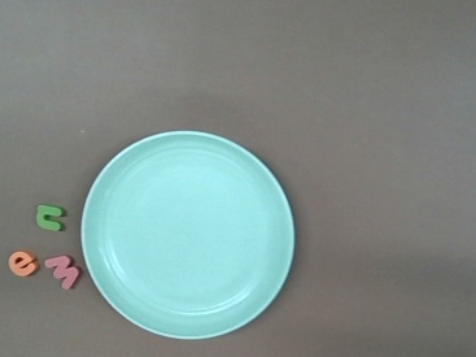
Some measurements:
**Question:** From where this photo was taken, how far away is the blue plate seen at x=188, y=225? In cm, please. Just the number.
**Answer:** 48.6

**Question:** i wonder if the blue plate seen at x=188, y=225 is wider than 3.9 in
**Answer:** yep

